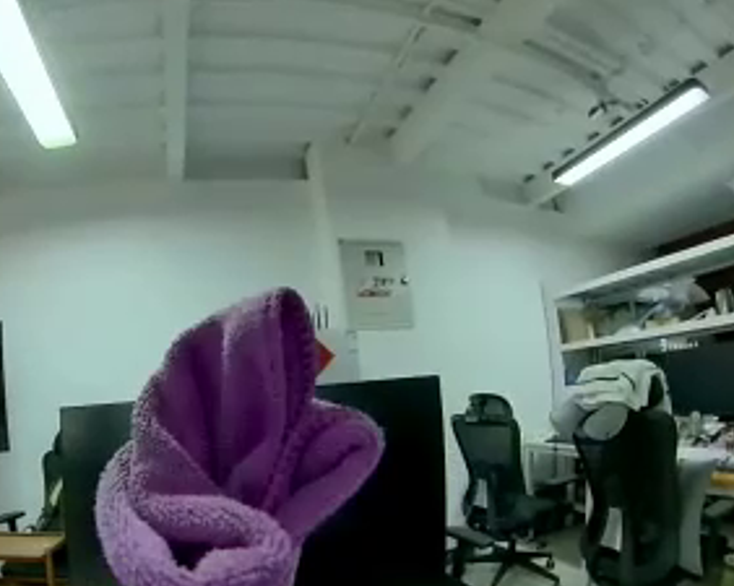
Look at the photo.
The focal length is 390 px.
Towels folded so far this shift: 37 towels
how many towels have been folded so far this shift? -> 37 towels
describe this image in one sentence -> A bunched-up purple cloth is held up in front of a black screen in a white-walled office with desk chairs and shelves.
Out of the spot at pixel (87, 95) and the monitor seen at (391, 485), which is closer in? -> monitor seen at (391, 485)
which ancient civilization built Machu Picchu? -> The Inca built Machu Picchu in the 15th century.
Between the spot at pixel (329, 173) and the spot at pixel (511, 485), which is nearer the lens? -> spot at pixel (511, 485)
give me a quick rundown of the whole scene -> A fuzzy purple cloth, folded and bunched up, fills the lower left foreground with a black screen behind it. On the right are black office chairs, one with a light-coloured garment draped over it, plus a cluttered desk and white shelves. The walls are white and two long ceiling lights are on.
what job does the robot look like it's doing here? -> Probably handling or folding a cloth
